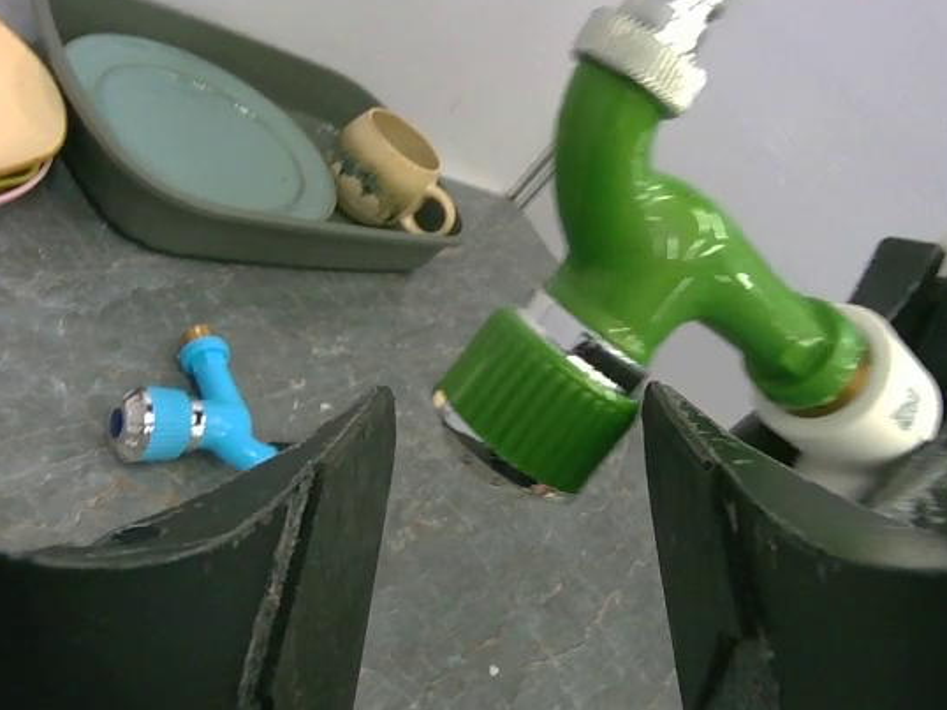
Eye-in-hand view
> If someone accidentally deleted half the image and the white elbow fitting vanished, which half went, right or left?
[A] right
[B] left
[A] right
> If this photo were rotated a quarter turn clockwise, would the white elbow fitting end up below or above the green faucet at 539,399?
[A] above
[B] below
[B] below
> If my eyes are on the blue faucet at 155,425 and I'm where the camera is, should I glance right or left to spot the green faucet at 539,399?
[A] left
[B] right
[B] right
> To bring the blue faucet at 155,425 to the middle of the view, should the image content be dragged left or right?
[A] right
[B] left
[A] right
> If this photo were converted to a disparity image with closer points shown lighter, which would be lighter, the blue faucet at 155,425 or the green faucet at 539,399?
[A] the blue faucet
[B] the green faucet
[B] the green faucet
